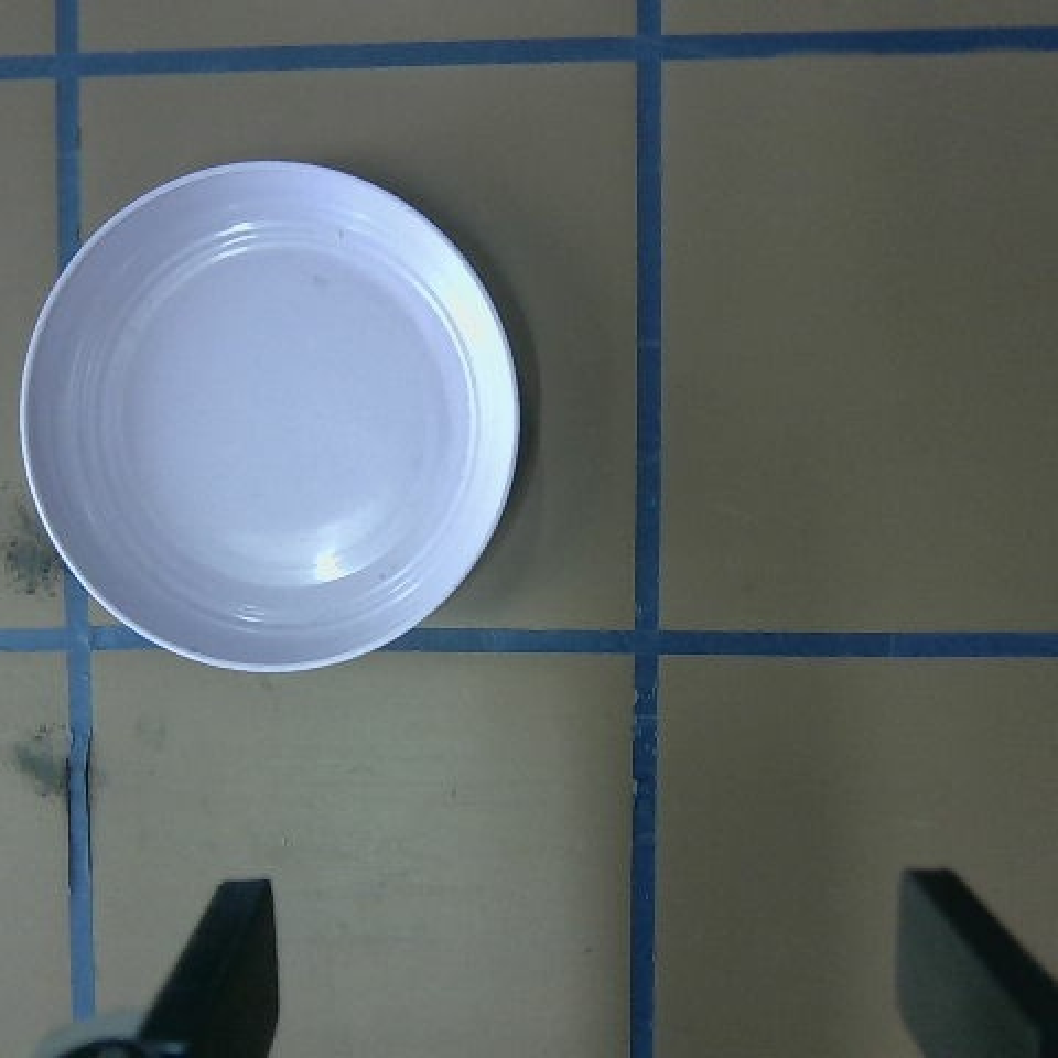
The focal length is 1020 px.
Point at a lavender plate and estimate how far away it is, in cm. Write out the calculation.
Pixel: (270, 411)
Edges: (270, 162), (270, 671)
Span in pixels = 671 − 162 = 509 px
Physical span ≈ 19.9 cm
Depth = focal length × physical span / span in pixels = 1020 × 19.9 / 509 = 39.9 cm
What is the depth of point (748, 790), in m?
0.418
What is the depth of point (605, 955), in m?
0.425
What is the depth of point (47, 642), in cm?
43.5
